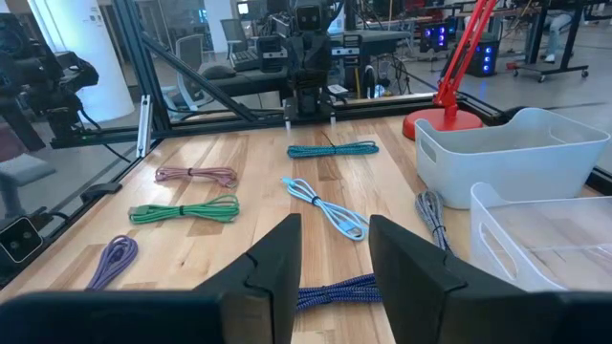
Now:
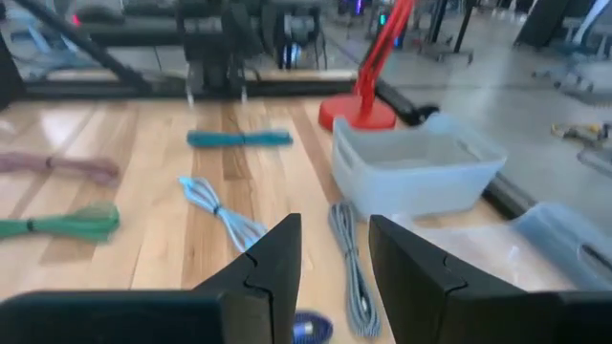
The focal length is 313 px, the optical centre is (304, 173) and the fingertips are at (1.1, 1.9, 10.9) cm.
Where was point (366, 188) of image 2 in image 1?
[451, 174]
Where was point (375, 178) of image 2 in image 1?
[456, 159]
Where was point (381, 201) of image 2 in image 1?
[465, 183]
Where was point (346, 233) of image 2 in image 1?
[433, 215]
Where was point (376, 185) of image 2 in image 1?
[458, 167]
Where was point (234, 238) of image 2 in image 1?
[331, 219]
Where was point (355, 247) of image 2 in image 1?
[442, 226]
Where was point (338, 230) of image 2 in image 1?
[425, 213]
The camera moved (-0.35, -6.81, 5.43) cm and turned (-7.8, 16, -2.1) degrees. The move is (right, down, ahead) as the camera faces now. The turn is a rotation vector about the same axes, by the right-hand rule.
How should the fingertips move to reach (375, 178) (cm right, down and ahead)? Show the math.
Same point in image 1: (456, 159)
Lens distortion: small
Without the rotation = (456, 159) rotated by (7.8, -16, 2.1) degrees = (361, 122)
Parallax in y = 122 - 178 = -56 px
Pixels from centre = 122 - 173 = -51 px
Depth = (focal length * move down - pixels from centre * move ahead) / parallax = (313 * (-6.81) - (-51) * 5.43) / (-56) = (-2131.53 - (-276.93)) / (-56) = -1854.6 / (-56) = 33.1 cm
Right of the camera = (x - centre x) * depth / focal length = (375 - 304) * 33.1 / 313 = 7.5 cm
Down from the camera = (y - centre y) * depth / focal length = (178 - 173) * 33.1 / 313 = 0.5 cm
Offset = (right, down, depth) - fingertips = (7.5, 0.5, 33.1) - (1.1, 1.9, 10.9) = (6.4, -1.4, 22.2) cm
Between the fingers? no
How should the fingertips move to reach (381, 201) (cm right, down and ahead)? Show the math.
Same point in image 1: (465, 183)
Lens distortion: small
Without the rotation = (465, 183) rotated by (7.8, -16, 2.1) degrees = (367, 145)
Parallax in y = 145 - 201 = -56 px
Pixels from centre = 145 - 173 = -28 px
Depth = (focal length * move down - pixels from centre * move ahead) / parallax = (313 * (-6.81) - (-28) * 5.43) / (-56) = (-2131.53 - (-152.04)) / (-56) = -1979.49 / (-56) = 35.3 cm
Right of the camera = (x - centre x) * depth / focal length = (381 - 304) * 35.3 / 313 = 8.7 cm
Down from the camera = (y - centre y) * depth / focal length = (201 - 173) * 35.3 / 313 = 3.2 cm
Offset = (right, down, depth) - fingertips = (8.7, 3.2, 35.3) - (1.1, 1.9, 10.9) = (7.6, 1.3, 24.4) cm
Between the fingers? no
